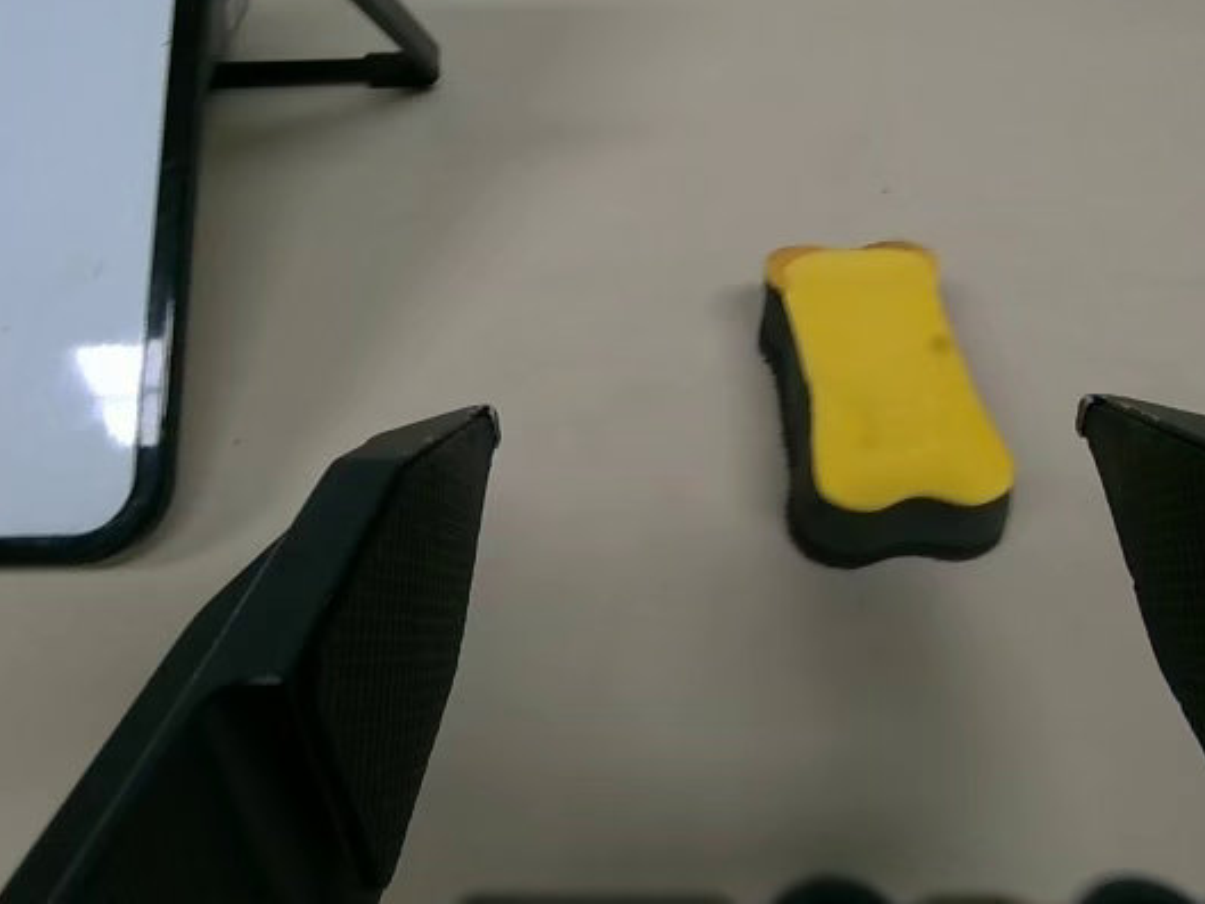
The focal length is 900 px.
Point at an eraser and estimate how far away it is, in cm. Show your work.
Position in the image: (887, 404)
Opposite edges: (779, 418), (975, 389)
Size in the image = √((975 − 779)² + (418 − 389)²) = 198 px
Real size ≈ 3.6 cm
Distance from the camera = focal length × real size ÷ size in the image = 900 × 3.6 ÷ 198 = 16.4 cm
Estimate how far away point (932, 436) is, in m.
0.155
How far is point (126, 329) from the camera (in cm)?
15.4
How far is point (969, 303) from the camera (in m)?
0.202
